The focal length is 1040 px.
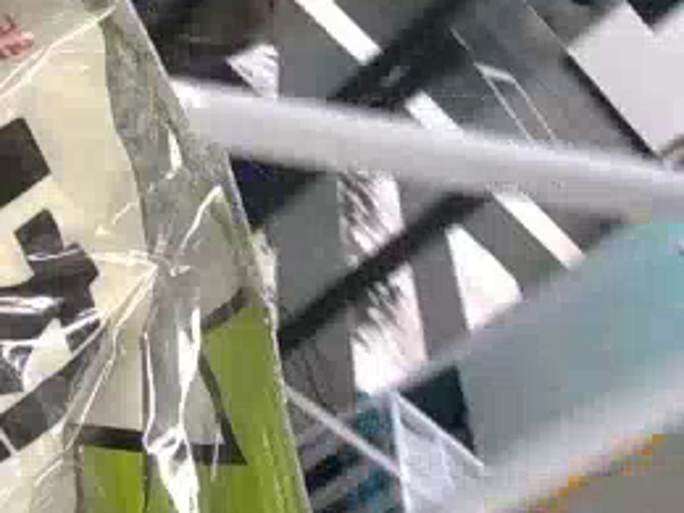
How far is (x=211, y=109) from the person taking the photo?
0.338m

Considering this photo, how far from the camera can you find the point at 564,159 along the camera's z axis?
0.376 m

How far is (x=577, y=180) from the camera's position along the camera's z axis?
0.375 meters

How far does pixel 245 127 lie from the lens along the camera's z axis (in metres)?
0.341

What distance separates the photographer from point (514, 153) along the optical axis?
0.370 metres
